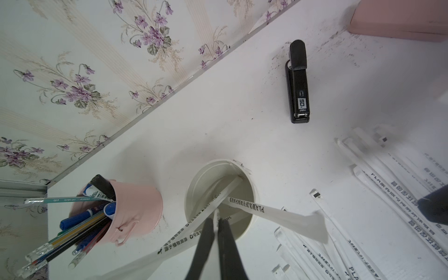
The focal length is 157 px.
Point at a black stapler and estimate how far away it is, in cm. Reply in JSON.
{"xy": [298, 82], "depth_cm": 29.7}
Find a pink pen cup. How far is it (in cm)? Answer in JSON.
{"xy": [140, 208], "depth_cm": 27.5}
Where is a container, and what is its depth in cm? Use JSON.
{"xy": [193, 184], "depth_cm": 22.1}
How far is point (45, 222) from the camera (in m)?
0.459
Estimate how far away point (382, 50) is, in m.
0.320
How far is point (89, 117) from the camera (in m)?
0.407
